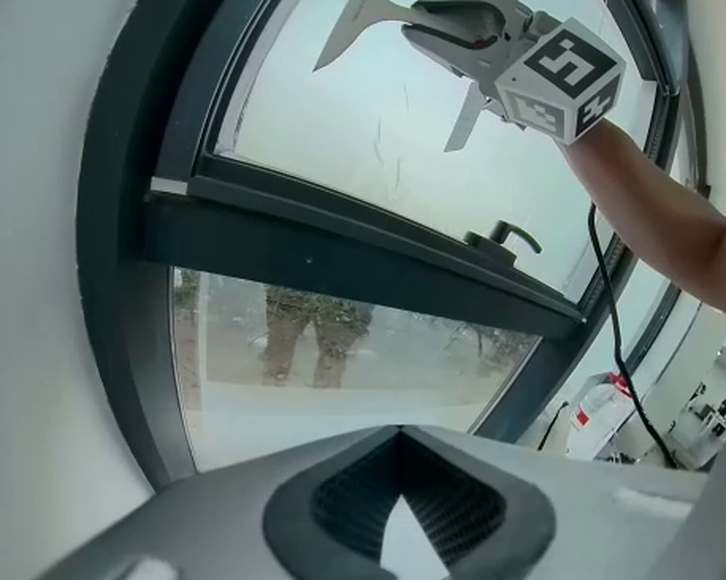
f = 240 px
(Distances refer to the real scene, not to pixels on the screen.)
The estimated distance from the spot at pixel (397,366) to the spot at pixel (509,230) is 38.7cm.
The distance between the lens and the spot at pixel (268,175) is 20.8cm.
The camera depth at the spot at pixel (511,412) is 63.8cm.
